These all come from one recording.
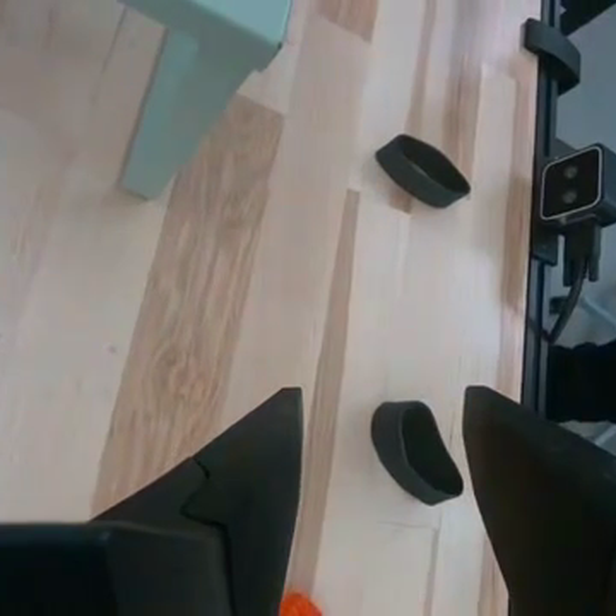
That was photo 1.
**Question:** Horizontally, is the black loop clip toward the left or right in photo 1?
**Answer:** right

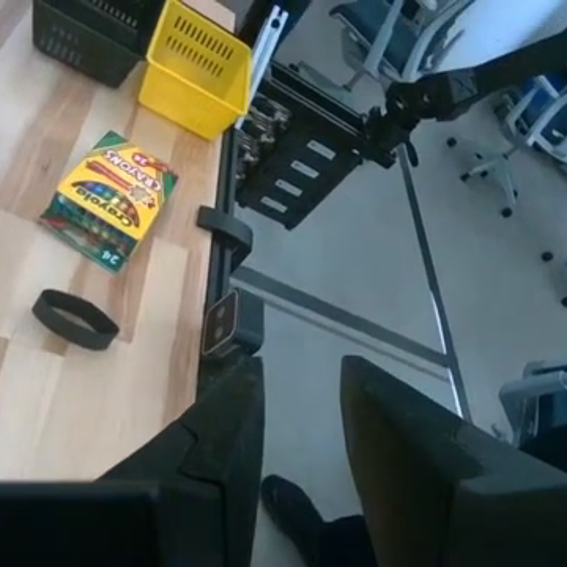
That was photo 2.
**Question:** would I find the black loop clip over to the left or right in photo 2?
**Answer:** left

